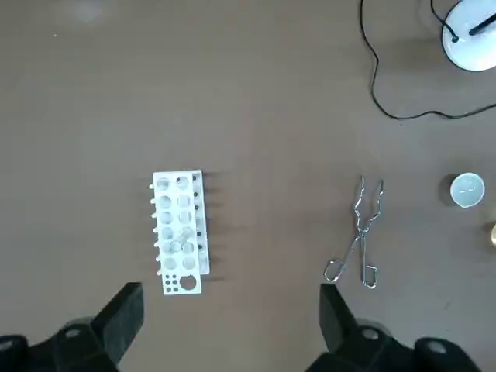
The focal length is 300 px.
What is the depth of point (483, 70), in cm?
57.4
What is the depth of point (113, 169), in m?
0.62
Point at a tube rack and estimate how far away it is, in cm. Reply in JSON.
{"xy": [179, 231], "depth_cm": 53.3}
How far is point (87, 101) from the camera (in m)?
0.61
